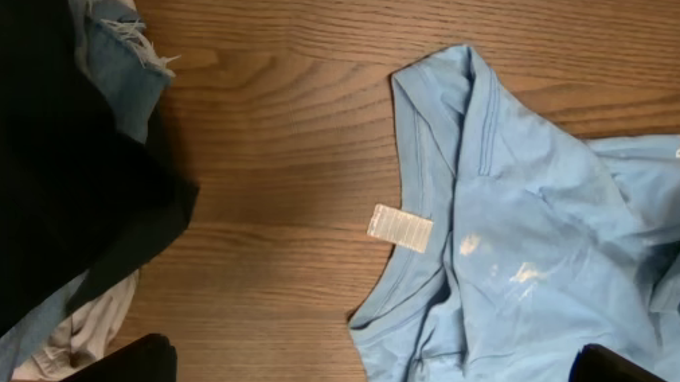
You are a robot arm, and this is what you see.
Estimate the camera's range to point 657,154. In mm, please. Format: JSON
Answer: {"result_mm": 344}
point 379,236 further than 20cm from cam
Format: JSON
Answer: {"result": true}
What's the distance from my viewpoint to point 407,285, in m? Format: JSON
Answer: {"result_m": 0.353}
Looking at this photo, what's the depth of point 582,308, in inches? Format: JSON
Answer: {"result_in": 13.8}
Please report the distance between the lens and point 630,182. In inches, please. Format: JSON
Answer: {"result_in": 13.7}
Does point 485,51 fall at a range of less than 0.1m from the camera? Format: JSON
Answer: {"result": false}
